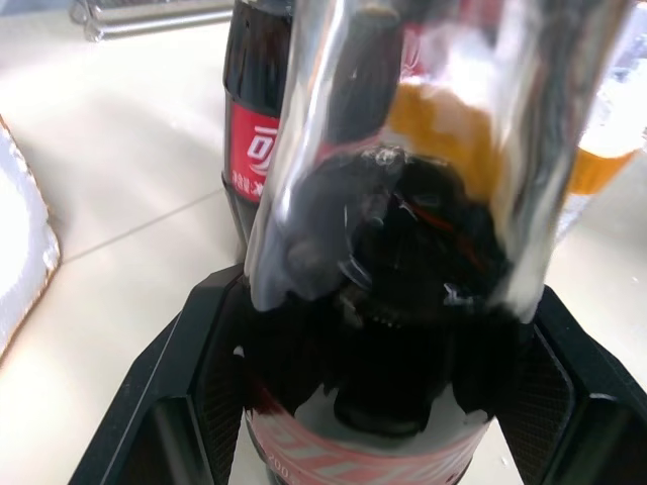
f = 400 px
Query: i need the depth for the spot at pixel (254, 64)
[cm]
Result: approximately 12.0 cm
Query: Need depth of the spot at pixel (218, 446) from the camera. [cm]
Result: approximately 6.6 cm
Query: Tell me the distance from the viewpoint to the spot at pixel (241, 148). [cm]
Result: approximately 13.9 cm
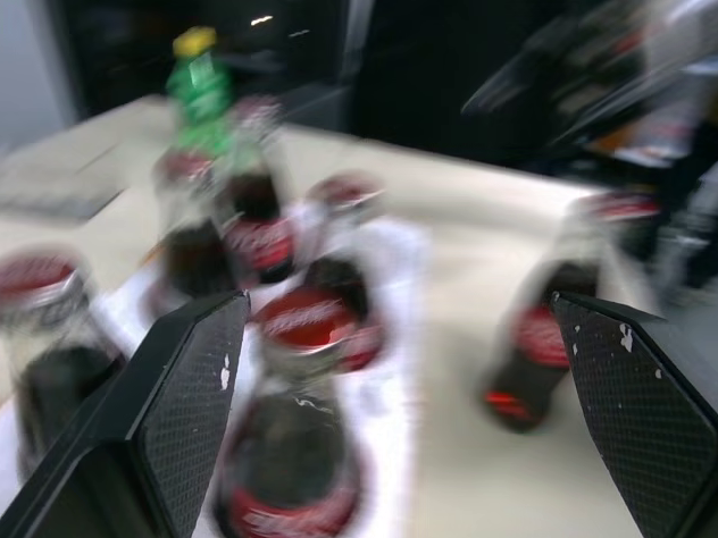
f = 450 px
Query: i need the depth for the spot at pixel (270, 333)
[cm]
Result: approximately 13.9 cm
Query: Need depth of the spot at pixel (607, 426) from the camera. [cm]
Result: approximately 8.1 cm
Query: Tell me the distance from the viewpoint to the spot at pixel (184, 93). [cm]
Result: approximately 53.9 cm
